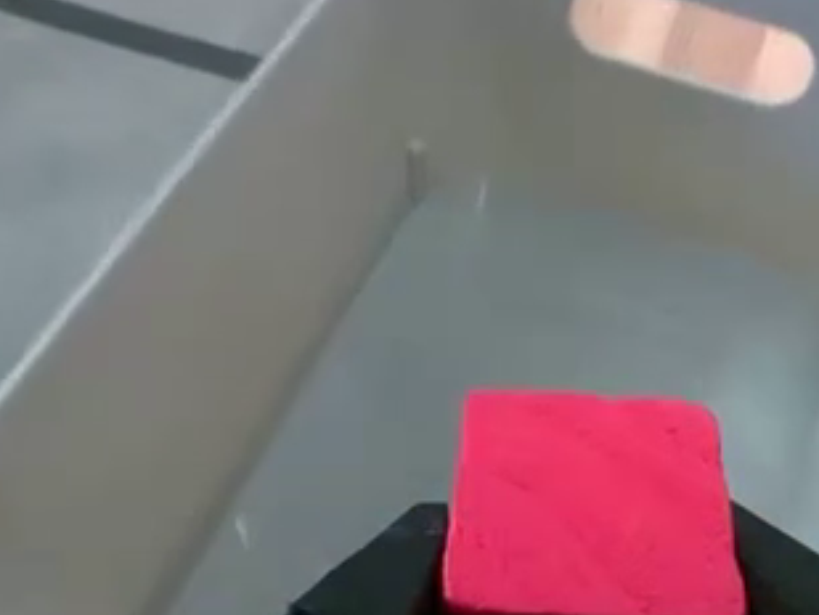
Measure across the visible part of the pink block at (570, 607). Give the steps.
Real size ≈ 2.9 cm
Endpoints: (445, 602), (744, 614)
Size in the image = √((744 - 445)² + (614 - 602)²) = 299 px
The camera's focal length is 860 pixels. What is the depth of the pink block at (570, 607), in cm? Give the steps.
Depth = focal length · real size / size in the image = 860 · 2.9 / 299 = 8.3 cm
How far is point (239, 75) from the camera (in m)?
1.474
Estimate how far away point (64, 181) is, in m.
1.335
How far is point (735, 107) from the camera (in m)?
0.206
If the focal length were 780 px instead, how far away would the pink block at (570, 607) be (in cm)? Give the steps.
Depth = focal length · real size / size in the image = 780 · 2.9 / 299 = 7.6 cm
